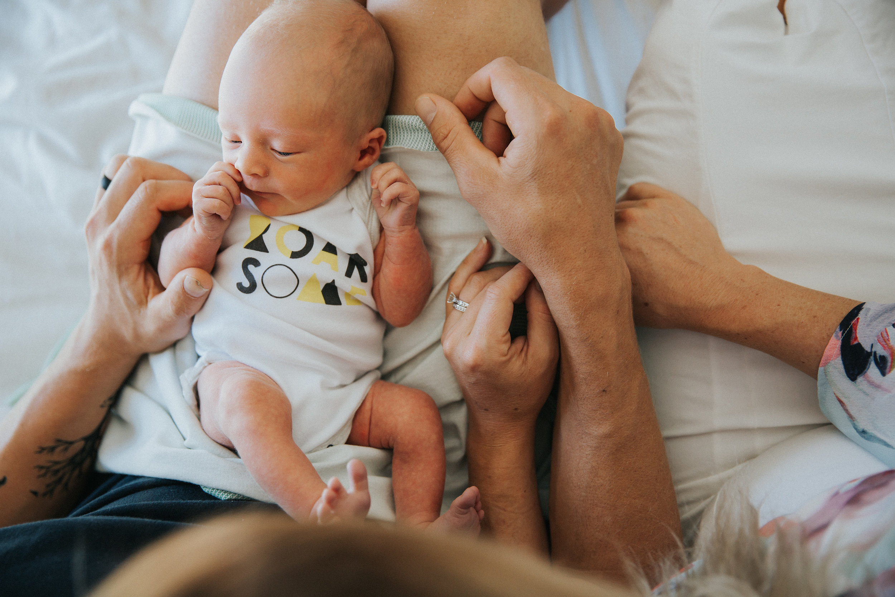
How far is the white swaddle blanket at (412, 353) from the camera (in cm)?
67.8
